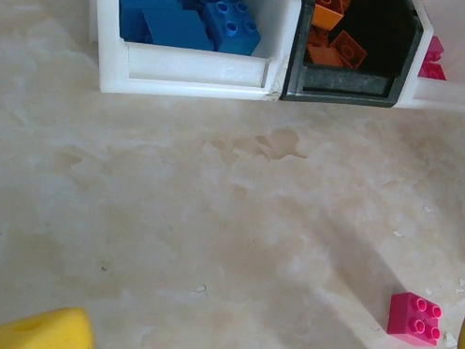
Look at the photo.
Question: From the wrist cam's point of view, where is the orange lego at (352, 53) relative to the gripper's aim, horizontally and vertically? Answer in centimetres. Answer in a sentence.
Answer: Correction is 6.9 centimetres to the right and 4.1 centimetres up.

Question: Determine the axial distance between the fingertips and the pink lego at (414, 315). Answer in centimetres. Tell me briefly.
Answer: 13.5 centimetres or so.

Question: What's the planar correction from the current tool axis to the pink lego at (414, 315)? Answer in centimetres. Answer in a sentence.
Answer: To center the pink lego at (414, 315) on the tool axis, the gripper moves 10.3 centimetres to the right and 12.6 centimetres down.

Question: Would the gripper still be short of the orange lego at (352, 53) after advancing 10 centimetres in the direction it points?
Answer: yes

